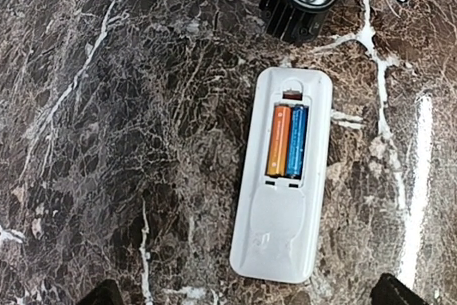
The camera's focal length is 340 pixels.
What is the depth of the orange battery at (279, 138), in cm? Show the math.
Real size ≈ 4.3 cm
Edges: (275, 176), (283, 106)
Apparent size = sqrt((283 - 275)^2 + (176 - 106)^2) = 70 px
Distance = focal length * real size / apparent size = 340 * 4.3 / 70 = 20.9 cm
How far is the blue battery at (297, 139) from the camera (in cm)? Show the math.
Real size ≈ 4.4 cm
Edges: (293, 177), (301, 106)
Apparent size = sqrt((301 - 293)^2 + (177 - 106)^2) = 71 px
Distance = focal length * real size / apparent size = 340 * 4.4 / 71 = 21.1 cm
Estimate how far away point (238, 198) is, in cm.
21.3
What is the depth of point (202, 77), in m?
0.25
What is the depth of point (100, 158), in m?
0.24
